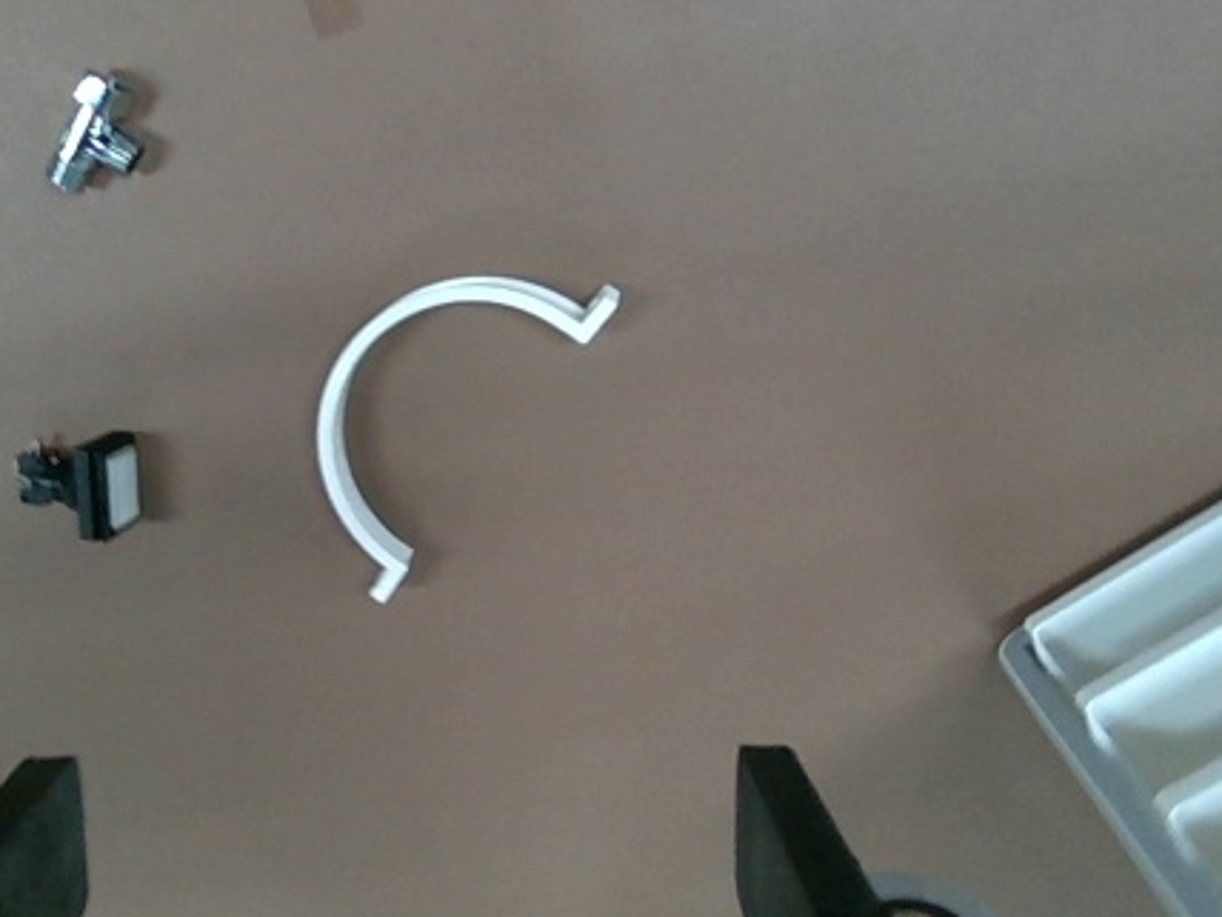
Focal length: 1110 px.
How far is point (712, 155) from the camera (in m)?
0.52
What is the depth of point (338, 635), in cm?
59.6
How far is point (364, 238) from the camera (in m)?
0.54
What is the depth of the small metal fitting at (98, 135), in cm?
51.9
